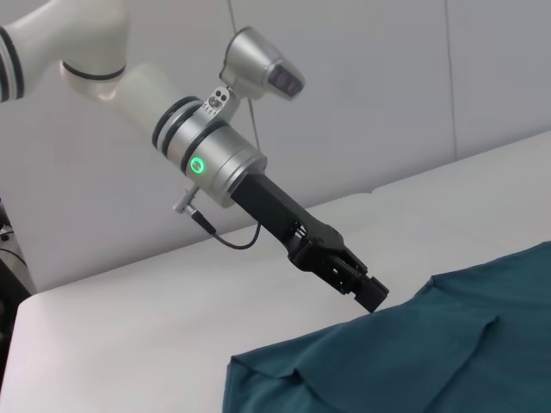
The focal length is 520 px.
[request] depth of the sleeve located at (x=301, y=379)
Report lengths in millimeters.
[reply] 485 millimeters.
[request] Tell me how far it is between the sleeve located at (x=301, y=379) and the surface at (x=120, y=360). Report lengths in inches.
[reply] 8.7 inches.
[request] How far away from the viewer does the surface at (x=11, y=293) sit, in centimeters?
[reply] 175.2 centimeters.
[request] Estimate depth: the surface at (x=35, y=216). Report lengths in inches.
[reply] 30.7 inches.
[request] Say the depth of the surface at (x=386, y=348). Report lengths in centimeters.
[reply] 50.1 centimeters.
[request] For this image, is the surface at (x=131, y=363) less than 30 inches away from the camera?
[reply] Yes.
